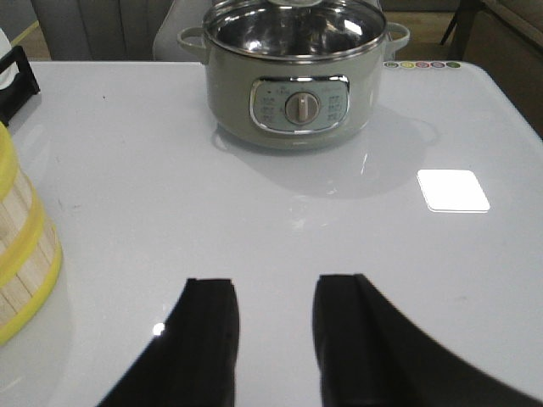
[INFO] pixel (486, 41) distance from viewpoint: 143 cm.
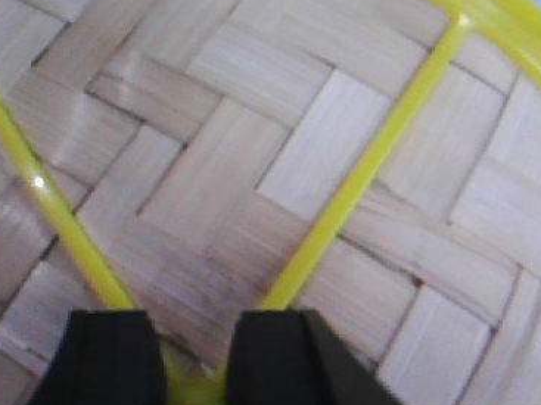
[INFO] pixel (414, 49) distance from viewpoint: 18 cm.
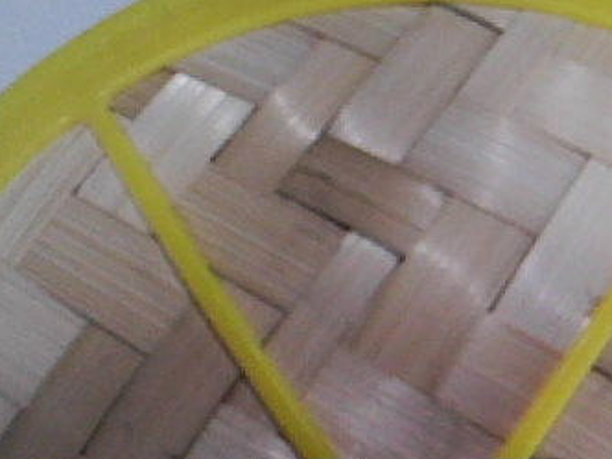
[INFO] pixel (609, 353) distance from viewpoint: 14 cm.
